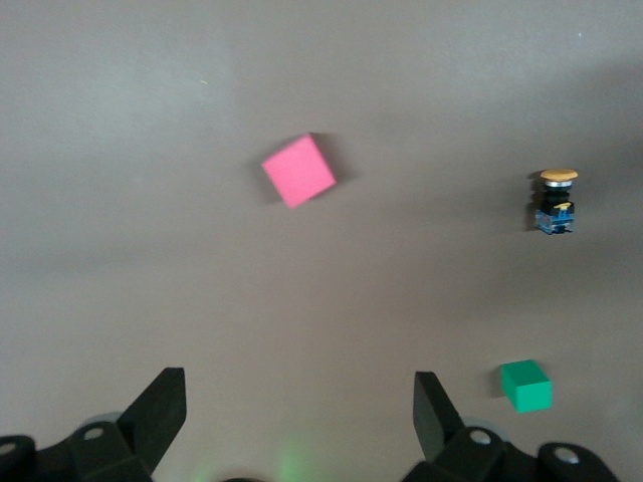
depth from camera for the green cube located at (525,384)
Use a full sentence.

The green cube located at (525,384) sits 0.551 m from the camera.

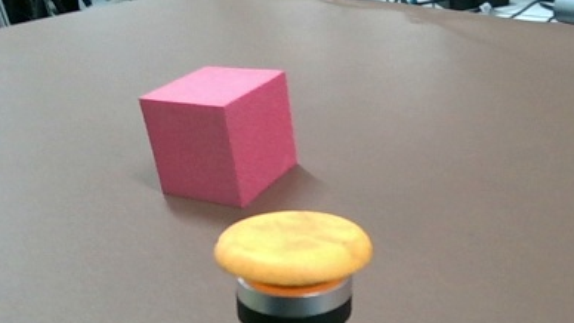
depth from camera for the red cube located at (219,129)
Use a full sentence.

The red cube located at (219,129) sits 0.291 m from the camera.

